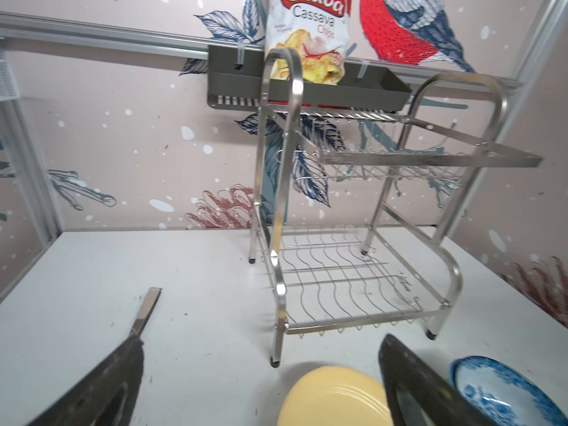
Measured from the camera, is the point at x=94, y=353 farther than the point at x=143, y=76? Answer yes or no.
no
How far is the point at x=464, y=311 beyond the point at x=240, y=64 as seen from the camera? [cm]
7.6
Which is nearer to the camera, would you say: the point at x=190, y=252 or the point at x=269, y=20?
point at x=269, y=20
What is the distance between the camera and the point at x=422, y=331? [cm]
49.9
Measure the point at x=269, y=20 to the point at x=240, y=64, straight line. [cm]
9.2
